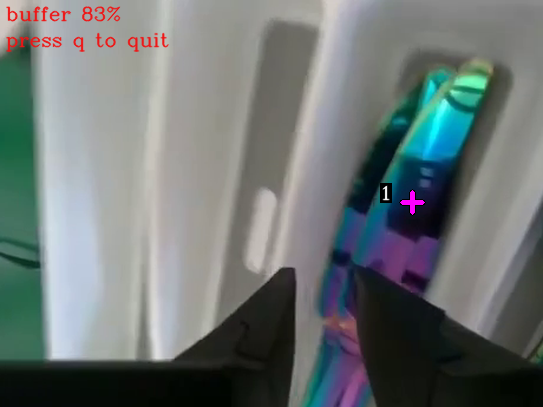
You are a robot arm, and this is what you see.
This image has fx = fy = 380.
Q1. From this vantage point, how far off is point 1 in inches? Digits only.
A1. 5

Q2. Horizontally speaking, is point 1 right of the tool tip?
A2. Yes

